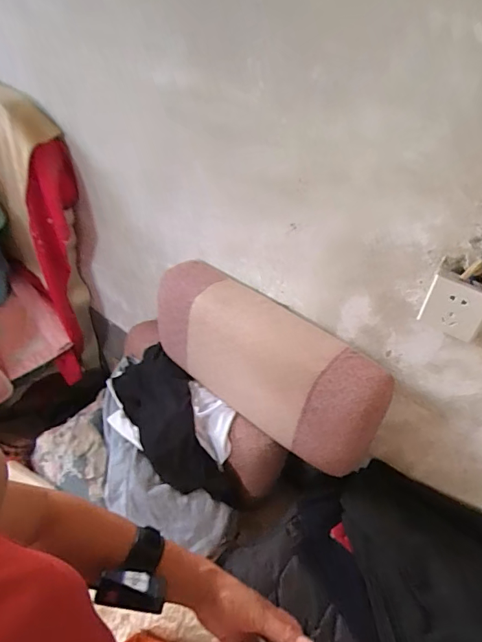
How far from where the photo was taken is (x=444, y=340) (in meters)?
0.70

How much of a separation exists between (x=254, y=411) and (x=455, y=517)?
0.44 meters

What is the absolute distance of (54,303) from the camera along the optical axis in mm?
1456

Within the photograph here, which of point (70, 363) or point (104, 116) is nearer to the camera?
point (104, 116)

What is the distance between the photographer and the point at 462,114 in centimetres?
55.6

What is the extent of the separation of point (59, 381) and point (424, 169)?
1556 mm

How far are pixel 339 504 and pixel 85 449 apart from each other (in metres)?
0.60

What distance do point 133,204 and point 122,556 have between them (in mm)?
943

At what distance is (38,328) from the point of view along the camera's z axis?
4.793 ft

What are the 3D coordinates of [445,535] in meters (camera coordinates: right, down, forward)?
(0.386, 0.405, 0.799)

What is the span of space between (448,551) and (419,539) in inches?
2.00

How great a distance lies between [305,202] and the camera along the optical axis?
78.3cm

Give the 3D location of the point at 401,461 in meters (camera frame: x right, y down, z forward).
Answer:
(0.341, 0.298, 0.900)

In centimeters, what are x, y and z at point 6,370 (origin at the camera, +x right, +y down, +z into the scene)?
(-79.3, 16.8, 143.4)

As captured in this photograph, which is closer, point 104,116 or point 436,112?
point 436,112

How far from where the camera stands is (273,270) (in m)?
0.89

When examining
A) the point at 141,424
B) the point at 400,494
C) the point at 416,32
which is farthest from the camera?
the point at 141,424

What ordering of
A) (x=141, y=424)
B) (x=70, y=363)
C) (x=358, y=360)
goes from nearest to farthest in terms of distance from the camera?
(x=358, y=360)
(x=141, y=424)
(x=70, y=363)

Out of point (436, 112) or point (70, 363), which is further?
point (70, 363)

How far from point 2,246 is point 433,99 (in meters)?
1.30

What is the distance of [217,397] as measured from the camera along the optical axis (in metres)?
1.01

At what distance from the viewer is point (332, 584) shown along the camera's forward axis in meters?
0.80

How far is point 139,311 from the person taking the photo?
1321 mm
